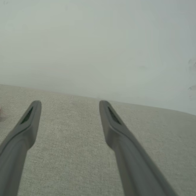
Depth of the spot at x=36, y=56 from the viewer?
55.5 cm.

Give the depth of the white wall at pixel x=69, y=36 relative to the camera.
52.7 cm.

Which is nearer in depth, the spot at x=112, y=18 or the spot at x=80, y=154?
The spot at x=80, y=154.

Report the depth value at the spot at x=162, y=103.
65.0 cm.

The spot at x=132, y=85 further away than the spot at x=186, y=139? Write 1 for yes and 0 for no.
1

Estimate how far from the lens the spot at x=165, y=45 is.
55.2 cm.

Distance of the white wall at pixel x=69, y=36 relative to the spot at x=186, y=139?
46.9 cm.

